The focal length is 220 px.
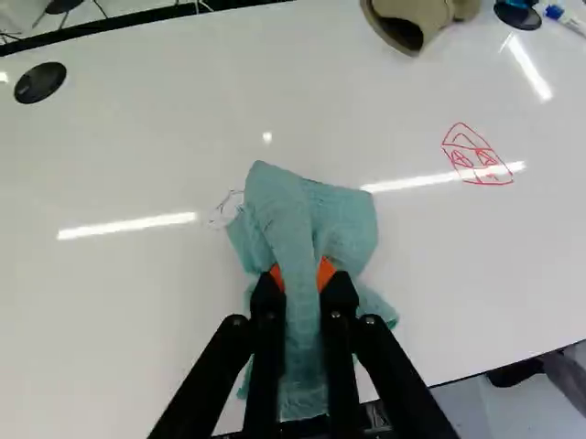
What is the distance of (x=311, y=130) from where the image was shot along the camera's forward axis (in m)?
0.296

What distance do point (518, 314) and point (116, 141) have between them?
0.531 metres

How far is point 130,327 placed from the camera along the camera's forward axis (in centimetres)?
21.7

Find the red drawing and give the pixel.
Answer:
[478,157]

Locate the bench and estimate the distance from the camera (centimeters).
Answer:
(137, 310), 22.3 centimeters

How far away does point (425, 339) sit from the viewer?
0.219m

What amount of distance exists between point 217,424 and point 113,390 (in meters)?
0.107

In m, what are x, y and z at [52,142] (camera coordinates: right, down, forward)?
(-0.348, -0.120, 0.293)

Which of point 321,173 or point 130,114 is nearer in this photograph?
point 321,173

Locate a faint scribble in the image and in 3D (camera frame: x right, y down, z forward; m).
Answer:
(227, 208), at (-0.088, -0.022, 0.261)

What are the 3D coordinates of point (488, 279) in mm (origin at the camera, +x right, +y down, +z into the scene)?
(206, 57, 237)

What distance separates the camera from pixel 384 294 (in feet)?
0.759

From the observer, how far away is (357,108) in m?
0.307

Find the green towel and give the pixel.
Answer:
(316, 216)

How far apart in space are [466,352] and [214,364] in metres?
0.245

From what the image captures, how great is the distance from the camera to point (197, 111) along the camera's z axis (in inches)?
12.08

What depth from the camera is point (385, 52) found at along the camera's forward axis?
34.0 cm

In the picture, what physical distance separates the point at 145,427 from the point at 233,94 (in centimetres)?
39.9

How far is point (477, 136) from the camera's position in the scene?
0.292 m

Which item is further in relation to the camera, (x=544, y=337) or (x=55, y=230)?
(x=55, y=230)

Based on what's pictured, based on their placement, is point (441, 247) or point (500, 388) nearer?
point (441, 247)
